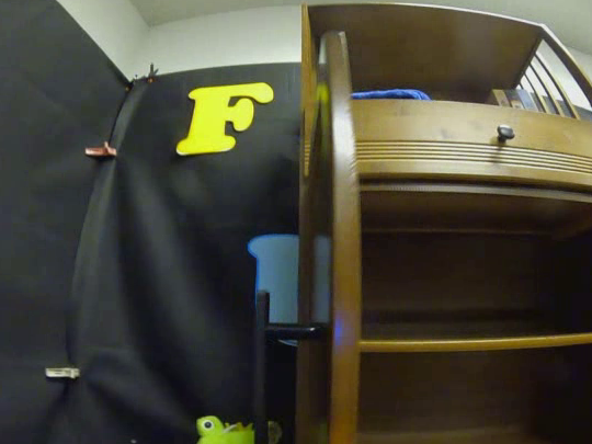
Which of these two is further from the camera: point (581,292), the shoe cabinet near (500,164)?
Point (581,292)
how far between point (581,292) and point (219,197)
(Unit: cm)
94.0 centimeters
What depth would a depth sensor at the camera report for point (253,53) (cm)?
129.0 centimeters
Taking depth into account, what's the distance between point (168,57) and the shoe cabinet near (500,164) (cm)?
149.3 centimeters
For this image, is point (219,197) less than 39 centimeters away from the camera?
Nope
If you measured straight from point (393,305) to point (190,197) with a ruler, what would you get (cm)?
62.3 centimeters
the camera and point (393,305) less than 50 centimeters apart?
Nope
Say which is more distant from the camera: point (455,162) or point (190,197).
Point (190,197)
